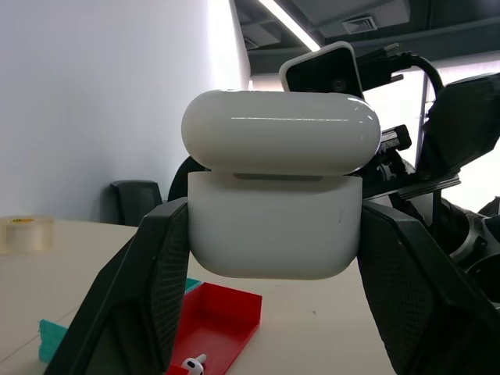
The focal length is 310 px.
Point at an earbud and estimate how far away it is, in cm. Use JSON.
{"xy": [190, 363], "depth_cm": 23.7}
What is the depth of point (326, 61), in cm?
18.0
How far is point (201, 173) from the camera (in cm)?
8.7
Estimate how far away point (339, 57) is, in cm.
17.8
